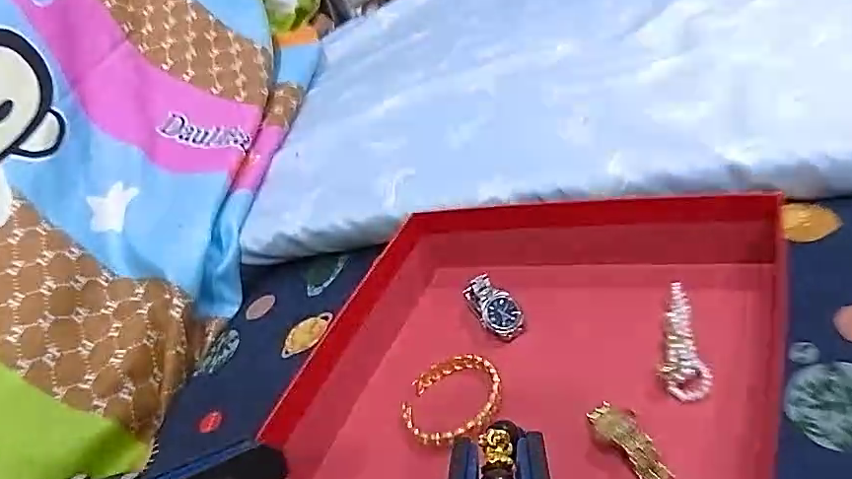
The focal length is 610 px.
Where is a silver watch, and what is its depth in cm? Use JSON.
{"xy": [495, 306], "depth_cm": 35.8}
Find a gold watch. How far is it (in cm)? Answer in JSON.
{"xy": [630, 434], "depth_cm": 26.4}
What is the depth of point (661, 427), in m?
0.279
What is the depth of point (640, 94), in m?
0.459
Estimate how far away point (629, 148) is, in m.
0.404
